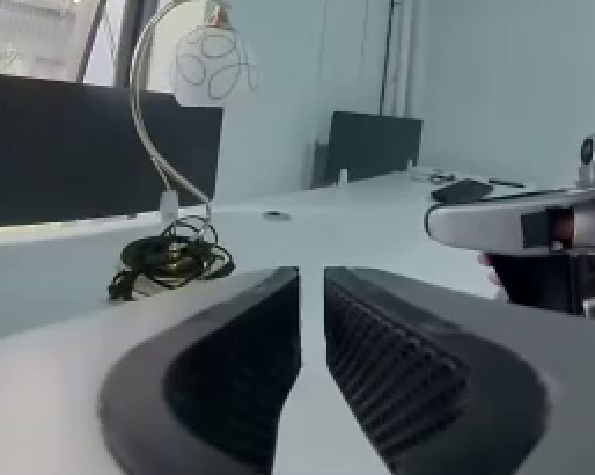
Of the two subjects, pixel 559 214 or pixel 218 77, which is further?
pixel 218 77

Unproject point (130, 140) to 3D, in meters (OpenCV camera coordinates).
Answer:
(-0.309, -0.162, 0.595)

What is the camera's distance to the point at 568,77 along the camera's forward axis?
1.287 m

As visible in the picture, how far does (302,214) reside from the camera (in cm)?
92.0

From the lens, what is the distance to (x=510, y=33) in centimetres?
135.3

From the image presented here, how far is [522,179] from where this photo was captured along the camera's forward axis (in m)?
1.582

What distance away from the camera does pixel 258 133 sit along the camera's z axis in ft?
3.325

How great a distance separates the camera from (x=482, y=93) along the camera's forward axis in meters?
1.543

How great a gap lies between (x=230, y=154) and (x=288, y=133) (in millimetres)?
253

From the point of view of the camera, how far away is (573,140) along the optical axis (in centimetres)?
138.5

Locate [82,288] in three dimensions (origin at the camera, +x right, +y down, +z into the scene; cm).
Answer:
(-30.6, 9.0, 48.9)

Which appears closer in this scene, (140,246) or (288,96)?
(140,246)

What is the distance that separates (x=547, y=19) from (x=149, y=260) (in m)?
1.893

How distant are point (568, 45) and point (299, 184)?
1441mm

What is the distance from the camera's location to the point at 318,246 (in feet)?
2.460

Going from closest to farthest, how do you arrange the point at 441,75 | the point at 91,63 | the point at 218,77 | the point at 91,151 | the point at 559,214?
the point at 559,214 < the point at 218,77 < the point at 91,151 < the point at 91,63 < the point at 441,75

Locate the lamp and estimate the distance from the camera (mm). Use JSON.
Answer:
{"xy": [211, 63], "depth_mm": 404}

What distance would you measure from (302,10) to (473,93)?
3.574 feet
